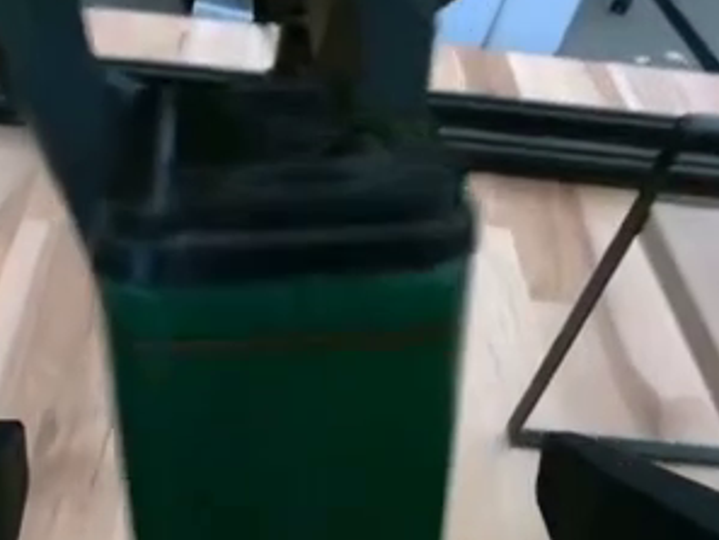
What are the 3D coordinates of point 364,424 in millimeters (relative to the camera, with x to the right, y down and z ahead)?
(0, 13, 66)

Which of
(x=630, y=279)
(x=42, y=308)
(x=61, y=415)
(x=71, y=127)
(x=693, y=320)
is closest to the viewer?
(x=71, y=127)

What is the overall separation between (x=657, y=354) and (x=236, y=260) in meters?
0.460

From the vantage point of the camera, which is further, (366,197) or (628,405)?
(628,405)

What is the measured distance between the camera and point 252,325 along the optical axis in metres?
0.061

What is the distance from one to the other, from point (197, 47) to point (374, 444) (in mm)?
623

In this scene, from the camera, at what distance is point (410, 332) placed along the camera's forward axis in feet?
0.209

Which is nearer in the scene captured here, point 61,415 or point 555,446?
point 555,446

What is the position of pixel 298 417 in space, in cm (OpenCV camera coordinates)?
(-0.5, 1.2, 6.5)

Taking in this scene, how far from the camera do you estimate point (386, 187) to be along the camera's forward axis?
62 mm

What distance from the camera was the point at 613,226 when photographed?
569 millimetres

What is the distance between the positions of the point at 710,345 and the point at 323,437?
23.5 cm

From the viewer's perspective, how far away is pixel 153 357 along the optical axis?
60 millimetres

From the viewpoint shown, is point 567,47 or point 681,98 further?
point 567,47

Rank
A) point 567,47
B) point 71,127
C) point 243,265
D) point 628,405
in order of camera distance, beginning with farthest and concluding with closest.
point 567,47 → point 628,405 → point 71,127 → point 243,265

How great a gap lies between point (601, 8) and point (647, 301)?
2.450 metres

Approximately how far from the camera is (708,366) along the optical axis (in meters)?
0.271

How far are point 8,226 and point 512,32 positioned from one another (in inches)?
63.37

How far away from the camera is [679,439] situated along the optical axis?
17.21 inches

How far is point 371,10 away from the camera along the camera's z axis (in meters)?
0.110

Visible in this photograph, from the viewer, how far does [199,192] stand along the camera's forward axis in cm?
6.3

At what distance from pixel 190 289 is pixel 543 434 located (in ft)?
1.256

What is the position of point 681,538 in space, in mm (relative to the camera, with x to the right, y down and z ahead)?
(32, 28, 85)
